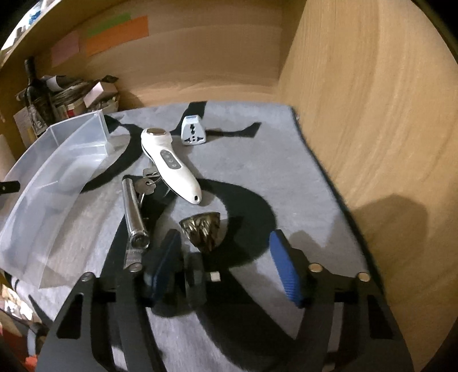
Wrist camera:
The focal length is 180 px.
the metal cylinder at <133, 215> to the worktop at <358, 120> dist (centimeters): 22.3
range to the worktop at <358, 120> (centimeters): 12.3
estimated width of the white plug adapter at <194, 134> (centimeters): 3.4
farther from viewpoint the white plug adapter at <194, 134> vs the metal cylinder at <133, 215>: white plug adapter
